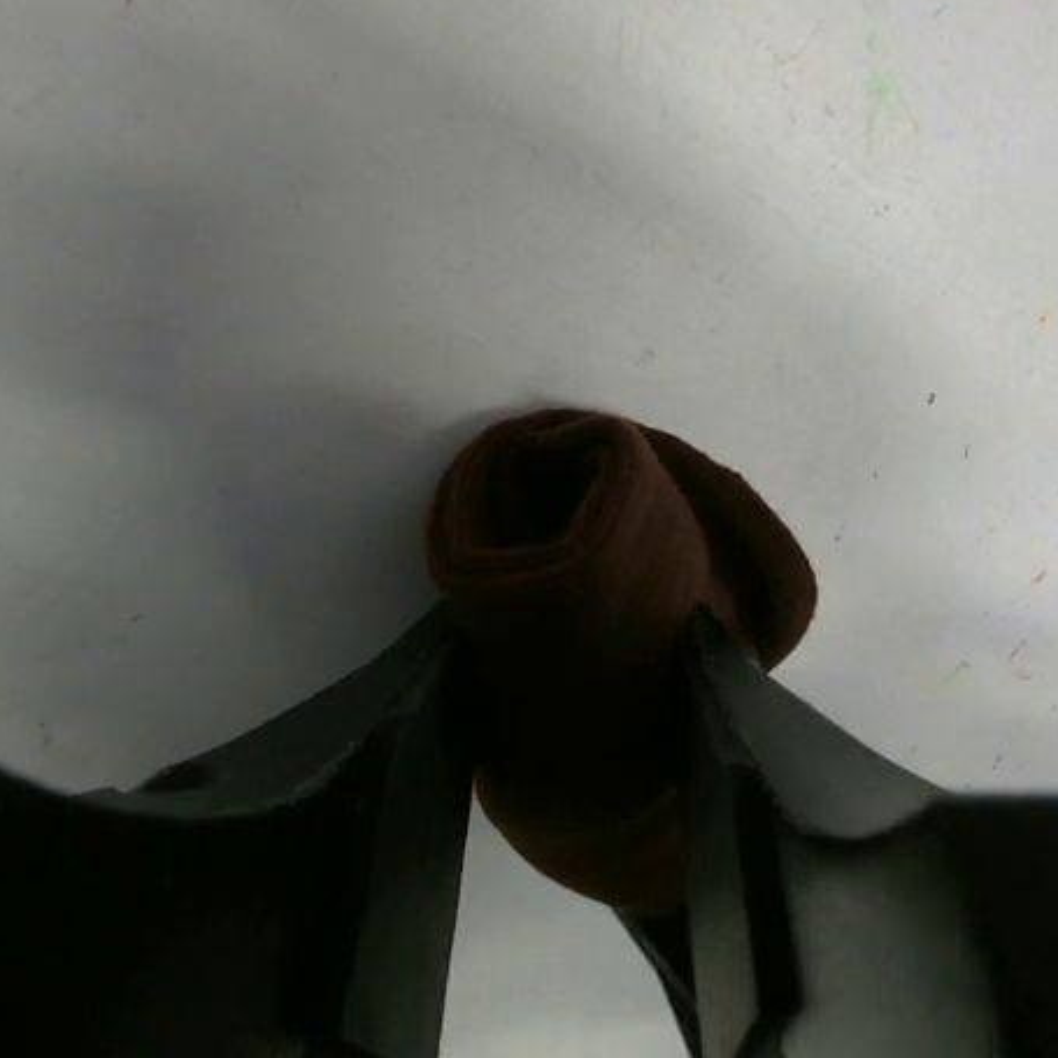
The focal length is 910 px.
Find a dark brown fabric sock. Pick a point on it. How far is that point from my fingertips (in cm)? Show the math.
Where the fingertips would meet: at (581, 614), depth ≈ 14.9 cm
Dark brown fabric sock: at (582, 533), depth ≈ 12.6 cm
Forward = object depth - fingertip depth = 12.6 - 14.9 = -2.3 cm
Right of the fingertips ≈ 0.1 cm
Down from the fingertips ≈ -1.4 cm
Total distance = sqrt(forward^2 + right^2 + down^2) = sqrt((-2.3)^2 + 0.1^2 + (-1.4)^2) = 2.7 cm
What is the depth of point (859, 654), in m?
0.24
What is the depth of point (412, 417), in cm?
14.0
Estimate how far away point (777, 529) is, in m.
0.16
